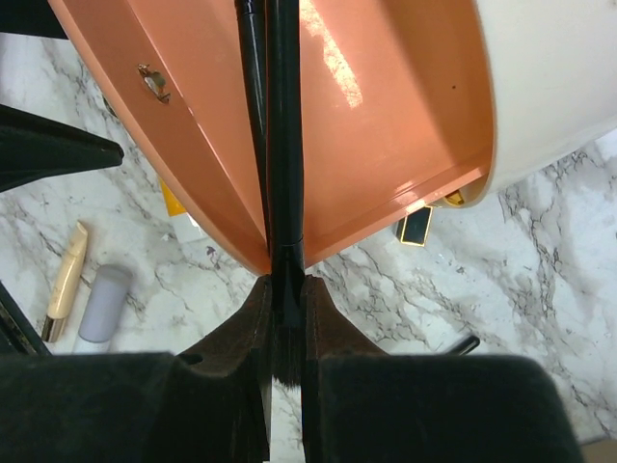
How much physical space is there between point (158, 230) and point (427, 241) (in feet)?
0.86

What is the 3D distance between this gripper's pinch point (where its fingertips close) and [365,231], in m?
0.04

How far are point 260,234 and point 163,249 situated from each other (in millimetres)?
233

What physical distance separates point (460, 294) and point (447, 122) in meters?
0.25

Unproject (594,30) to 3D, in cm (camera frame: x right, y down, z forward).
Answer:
(8.1, -5.8, 10.7)

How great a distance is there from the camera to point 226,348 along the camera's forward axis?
7.9cm

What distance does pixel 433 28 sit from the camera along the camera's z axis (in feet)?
0.53

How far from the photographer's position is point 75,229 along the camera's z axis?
0.37 m

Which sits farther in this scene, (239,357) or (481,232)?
(481,232)

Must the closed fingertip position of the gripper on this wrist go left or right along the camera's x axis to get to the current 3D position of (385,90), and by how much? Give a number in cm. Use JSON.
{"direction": "right", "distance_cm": 3.9}

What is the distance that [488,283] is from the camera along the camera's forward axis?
1.219 ft

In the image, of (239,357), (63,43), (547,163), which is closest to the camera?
(239,357)

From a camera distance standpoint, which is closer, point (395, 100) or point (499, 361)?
point (499, 361)

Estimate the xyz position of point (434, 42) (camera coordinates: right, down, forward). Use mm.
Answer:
(54, -84, 164)

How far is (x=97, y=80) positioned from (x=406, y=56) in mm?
124

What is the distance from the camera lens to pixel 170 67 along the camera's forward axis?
0.549 ft

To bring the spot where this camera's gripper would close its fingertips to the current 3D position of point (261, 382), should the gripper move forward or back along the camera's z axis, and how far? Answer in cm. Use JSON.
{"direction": "back", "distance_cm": 7.1}

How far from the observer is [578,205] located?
0.35 meters

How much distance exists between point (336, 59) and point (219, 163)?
7.1cm

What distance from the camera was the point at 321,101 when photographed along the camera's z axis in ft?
0.57

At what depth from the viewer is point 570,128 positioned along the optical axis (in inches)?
5.26

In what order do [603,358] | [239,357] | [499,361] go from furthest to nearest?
[603,358], [239,357], [499,361]

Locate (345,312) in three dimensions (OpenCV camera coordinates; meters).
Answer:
(0.034, 0.078, 0.380)

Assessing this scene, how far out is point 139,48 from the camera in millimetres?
144

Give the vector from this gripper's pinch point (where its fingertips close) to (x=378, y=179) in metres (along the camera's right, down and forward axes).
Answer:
(0.038, -0.045, 0.031)

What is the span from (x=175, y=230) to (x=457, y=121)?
0.27 metres
